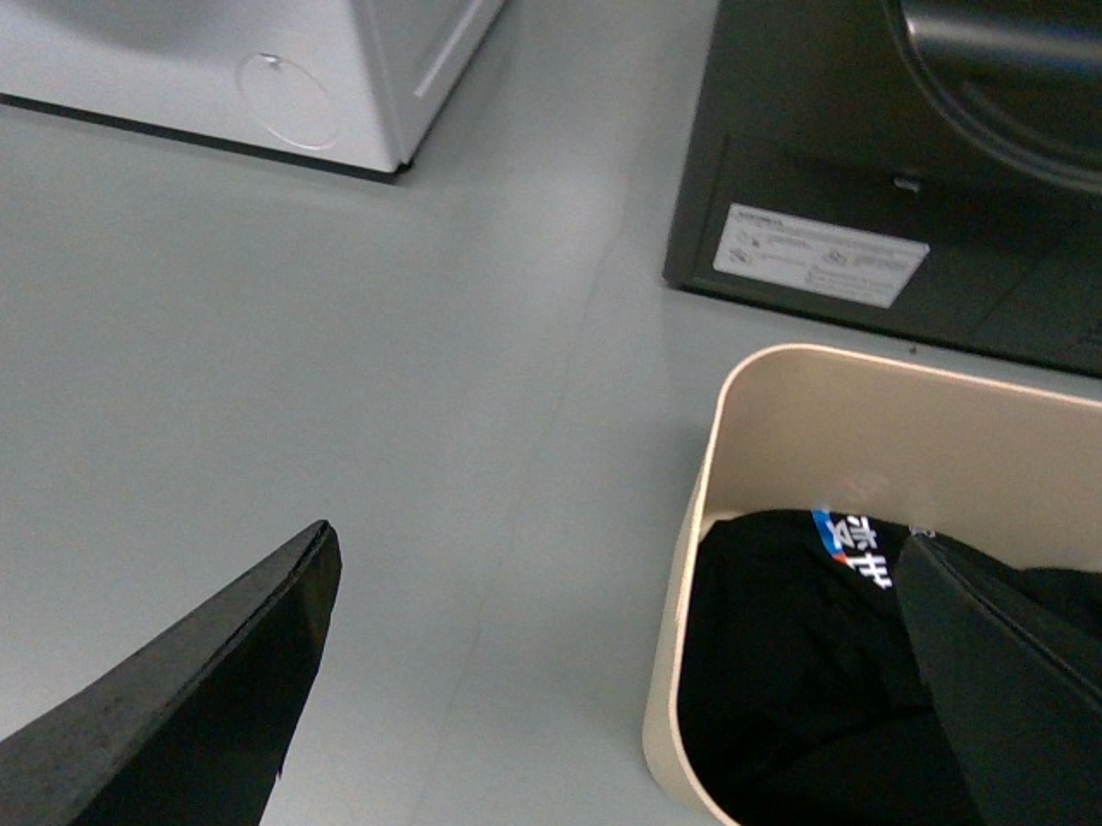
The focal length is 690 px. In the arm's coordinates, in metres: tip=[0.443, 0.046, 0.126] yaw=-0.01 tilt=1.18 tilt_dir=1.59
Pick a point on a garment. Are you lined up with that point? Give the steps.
Garment: at (775, 673)
Where the gripper would land if lowered vertically: below the picture
Error right in the picture: about 0.130 m
Error up in the picture: about 0.100 m
Picture right, in the arm's axes = (cos(yaw), sin(yaw)) = (cos(-0.01), sin(-0.01)) = (1.000, -0.010)
Picture up, in the arm's axes = (-sin(yaw), cos(yaw)) = (0.010, 1.000)
Move = error right * picture right + error up * picture up = 0.130 * (1.000, -0.010) + 0.100 * (0.010, 1.000) = (0.131, 0.099) m
Goal = tip + move = (0.443, 0.046) + (0.131, 0.099) = (0.574, 0.145) m
Distance to move = sqrt(0.131^2 + 0.099^2) = 0.164 m
Lined up (within 0.02 m)? 0.164 >= 0.02, so no
